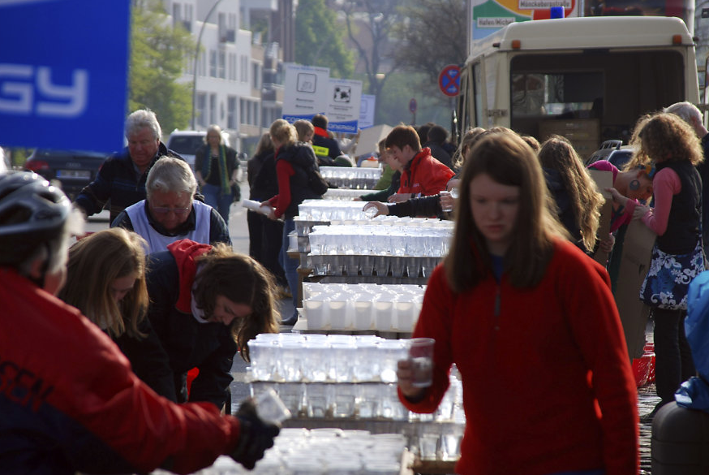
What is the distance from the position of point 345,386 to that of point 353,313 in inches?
109

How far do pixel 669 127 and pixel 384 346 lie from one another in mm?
5064

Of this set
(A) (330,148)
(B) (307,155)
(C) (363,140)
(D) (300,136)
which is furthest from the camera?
(C) (363,140)

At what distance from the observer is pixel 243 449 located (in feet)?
17.8

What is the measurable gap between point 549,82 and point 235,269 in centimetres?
2114

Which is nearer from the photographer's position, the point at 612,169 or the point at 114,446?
the point at 114,446

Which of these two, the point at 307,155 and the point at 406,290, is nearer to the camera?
the point at 406,290

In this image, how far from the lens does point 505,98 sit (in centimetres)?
2615

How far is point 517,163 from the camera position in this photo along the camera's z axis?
5.94 meters

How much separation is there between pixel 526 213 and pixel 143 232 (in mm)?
6232

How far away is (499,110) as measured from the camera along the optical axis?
2615 centimetres

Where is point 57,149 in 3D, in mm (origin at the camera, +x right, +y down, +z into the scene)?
(-834, -246, 6000)

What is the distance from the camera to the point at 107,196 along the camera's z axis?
15117 millimetres

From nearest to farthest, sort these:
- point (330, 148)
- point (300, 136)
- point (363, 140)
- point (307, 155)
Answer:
point (307, 155) < point (300, 136) < point (330, 148) < point (363, 140)

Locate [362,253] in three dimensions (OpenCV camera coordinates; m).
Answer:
(0.05, 0.11, 14.26)

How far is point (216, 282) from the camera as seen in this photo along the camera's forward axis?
8.46 metres

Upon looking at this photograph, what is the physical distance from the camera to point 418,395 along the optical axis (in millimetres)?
6277

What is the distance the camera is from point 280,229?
25024 mm

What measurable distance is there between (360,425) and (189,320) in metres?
1.20

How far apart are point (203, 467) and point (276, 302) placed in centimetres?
416

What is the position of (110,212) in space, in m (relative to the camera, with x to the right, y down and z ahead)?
(-1.76, -0.18, 15.44)

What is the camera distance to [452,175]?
19.7m

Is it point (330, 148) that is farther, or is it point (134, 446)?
point (330, 148)
